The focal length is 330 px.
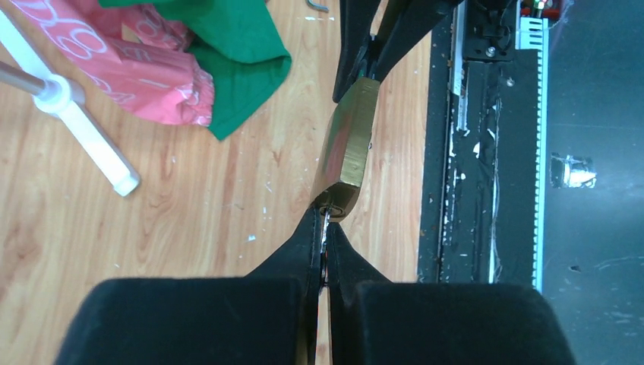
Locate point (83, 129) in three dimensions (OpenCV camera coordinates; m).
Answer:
(-0.342, -0.079, 0.455)

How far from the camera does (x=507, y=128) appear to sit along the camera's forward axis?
1.467ft

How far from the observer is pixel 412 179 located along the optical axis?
0.447 m

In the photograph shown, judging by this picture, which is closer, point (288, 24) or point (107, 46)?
point (107, 46)

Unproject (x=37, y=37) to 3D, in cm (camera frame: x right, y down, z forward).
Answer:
(-44.6, -22.7, 49.9)

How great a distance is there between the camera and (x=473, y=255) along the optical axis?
1.409 feet

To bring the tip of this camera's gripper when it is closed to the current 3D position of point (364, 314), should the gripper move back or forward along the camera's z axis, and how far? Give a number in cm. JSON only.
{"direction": "back", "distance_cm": 11.4}

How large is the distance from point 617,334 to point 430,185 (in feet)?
0.961

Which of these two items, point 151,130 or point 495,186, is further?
point 151,130

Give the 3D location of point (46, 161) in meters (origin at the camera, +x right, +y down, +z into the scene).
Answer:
(-0.411, -0.035, 0.473)

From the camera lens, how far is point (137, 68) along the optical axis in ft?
1.025

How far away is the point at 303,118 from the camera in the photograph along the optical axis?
465 mm

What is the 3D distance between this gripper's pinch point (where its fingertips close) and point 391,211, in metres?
0.306

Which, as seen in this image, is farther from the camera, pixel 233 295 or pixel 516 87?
pixel 516 87

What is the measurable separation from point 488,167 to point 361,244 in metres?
0.201

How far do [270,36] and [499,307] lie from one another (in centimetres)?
49.7

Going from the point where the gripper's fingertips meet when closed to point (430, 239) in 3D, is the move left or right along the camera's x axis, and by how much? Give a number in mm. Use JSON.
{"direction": "right", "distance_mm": 139}

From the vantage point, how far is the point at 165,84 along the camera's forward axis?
0.358m

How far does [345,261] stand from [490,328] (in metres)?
0.066

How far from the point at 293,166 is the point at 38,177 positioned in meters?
0.374

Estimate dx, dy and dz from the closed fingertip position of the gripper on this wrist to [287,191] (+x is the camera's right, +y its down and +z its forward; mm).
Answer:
(-55, -11, 303)

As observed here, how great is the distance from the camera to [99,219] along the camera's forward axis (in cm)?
45.9

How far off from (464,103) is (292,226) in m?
0.294

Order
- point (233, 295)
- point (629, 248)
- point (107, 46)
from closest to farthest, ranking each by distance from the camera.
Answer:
point (233, 295) → point (107, 46) → point (629, 248)

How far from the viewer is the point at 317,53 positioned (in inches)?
18.76

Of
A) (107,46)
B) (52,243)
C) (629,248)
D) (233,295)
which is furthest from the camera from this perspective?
(52,243)

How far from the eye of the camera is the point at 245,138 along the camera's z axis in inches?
18.30
